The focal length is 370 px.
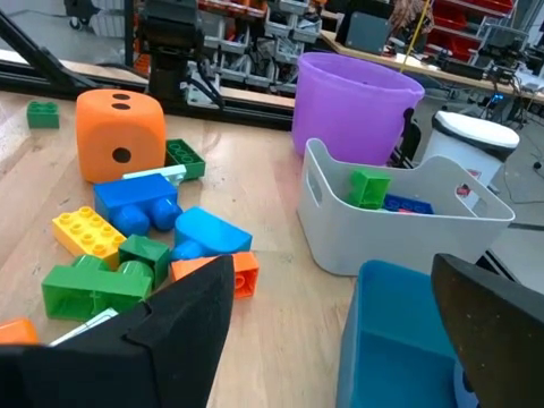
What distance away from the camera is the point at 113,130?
358 mm

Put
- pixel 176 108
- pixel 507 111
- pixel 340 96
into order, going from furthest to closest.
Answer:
pixel 507 111 → pixel 176 108 → pixel 340 96

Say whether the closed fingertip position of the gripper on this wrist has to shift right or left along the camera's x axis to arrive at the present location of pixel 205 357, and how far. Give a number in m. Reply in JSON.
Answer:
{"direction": "left", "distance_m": 0.033}

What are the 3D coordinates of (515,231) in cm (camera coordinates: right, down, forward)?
(156.3, 17.9, 224.2)

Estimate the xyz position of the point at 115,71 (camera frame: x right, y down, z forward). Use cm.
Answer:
(-27.3, -23.1, 65.9)

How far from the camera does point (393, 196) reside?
17.38 inches

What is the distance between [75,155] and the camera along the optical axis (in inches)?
16.96

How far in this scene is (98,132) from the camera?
0.36 metres

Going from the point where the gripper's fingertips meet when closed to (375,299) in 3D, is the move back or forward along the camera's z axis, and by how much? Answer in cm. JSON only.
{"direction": "forward", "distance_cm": 16.7}

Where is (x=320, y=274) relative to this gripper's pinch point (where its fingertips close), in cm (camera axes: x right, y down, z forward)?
(2.7, 4.7, 23.2)

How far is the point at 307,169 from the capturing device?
371 mm

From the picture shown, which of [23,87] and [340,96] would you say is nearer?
[340,96]

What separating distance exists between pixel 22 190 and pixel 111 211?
0.362 feet

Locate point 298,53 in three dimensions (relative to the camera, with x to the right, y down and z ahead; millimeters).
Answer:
(154, -849, 2072)

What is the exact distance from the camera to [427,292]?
0.883ft

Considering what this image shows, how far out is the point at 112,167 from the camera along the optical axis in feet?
1.23

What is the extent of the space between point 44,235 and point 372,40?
2156mm

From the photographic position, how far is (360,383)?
25.3 cm

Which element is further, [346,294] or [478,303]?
[346,294]

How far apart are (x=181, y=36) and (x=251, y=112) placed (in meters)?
0.15

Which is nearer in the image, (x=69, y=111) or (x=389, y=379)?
(x=389, y=379)

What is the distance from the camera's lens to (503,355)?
7.0 cm

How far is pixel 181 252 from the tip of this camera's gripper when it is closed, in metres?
0.20

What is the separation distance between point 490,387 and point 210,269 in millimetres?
69

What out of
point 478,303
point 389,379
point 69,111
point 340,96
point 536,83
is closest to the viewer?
point 478,303

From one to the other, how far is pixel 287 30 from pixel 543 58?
3.88 metres

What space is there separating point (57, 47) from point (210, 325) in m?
3.76
